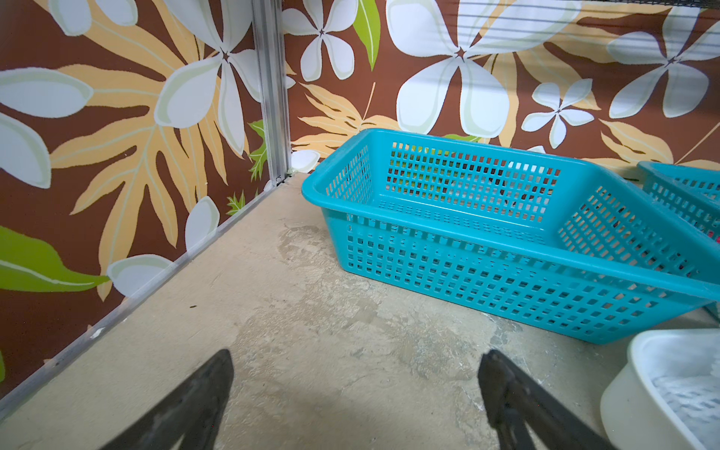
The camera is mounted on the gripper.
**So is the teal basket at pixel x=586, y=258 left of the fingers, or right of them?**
right

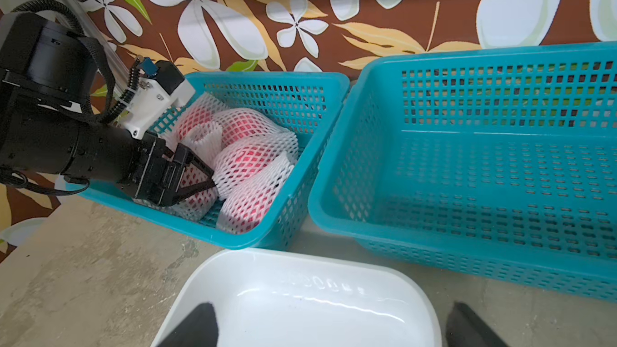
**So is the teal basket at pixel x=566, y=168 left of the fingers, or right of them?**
right

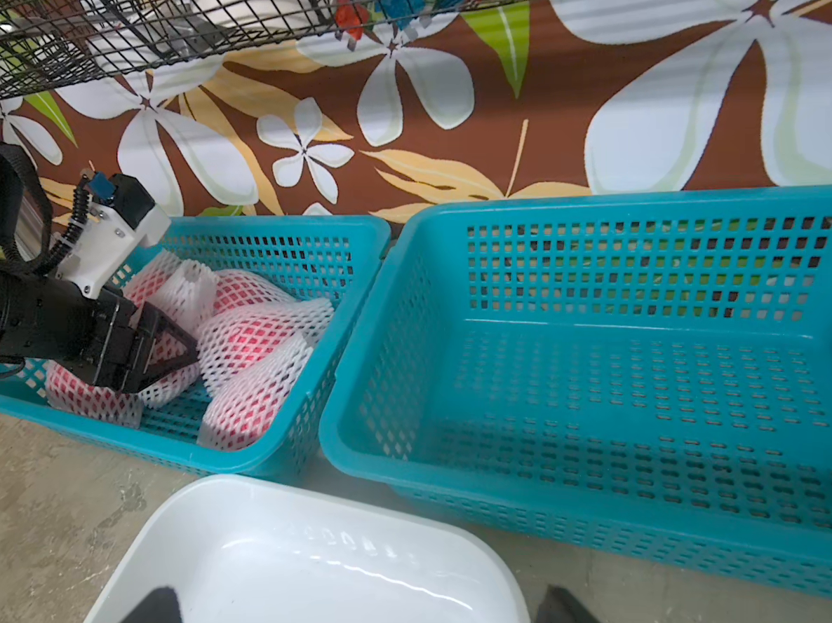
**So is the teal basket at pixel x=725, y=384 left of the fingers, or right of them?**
right

